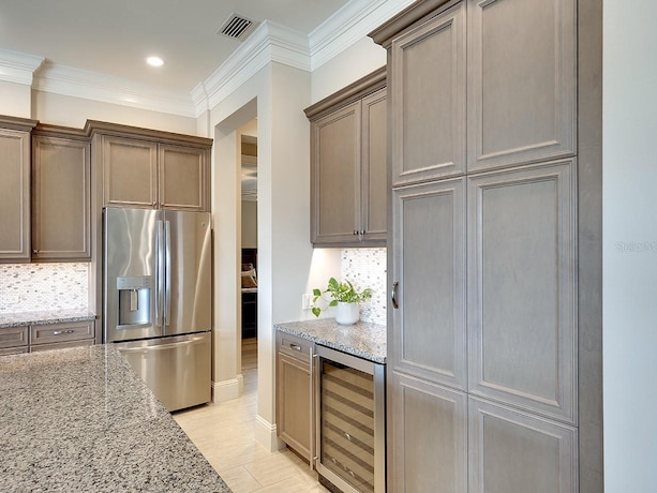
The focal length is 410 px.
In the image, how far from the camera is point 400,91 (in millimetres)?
1957

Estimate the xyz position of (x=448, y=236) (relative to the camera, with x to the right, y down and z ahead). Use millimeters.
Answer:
(511, -43, 1735)

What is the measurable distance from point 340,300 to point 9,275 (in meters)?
2.95

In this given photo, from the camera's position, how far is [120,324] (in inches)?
134

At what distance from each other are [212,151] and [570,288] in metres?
3.51

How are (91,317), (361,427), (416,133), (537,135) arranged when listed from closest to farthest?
(537,135) < (416,133) < (361,427) < (91,317)

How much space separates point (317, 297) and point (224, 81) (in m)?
2.18

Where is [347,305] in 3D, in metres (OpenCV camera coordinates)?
(0.13, 0.42, 2.84)

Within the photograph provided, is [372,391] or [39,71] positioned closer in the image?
[372,391]

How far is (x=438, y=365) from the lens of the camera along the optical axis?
176 cm

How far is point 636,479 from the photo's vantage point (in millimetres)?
1173

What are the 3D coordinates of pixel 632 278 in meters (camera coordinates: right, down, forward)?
(0.89, 0.09, 1.20)

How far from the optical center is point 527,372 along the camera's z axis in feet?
4.79

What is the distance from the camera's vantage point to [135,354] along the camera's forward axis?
3434mm

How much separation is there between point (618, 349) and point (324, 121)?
2.35 meters

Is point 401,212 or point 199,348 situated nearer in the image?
point 401,212

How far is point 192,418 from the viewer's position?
3.60 m

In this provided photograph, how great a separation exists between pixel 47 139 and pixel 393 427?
11.9 feet

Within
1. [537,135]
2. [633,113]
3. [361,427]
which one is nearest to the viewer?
[633,113]

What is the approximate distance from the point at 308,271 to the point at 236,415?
157 centimetres

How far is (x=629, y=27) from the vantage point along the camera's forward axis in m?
1.20

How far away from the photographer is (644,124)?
1167 millimetres

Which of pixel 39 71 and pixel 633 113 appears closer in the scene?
pixel 633 113
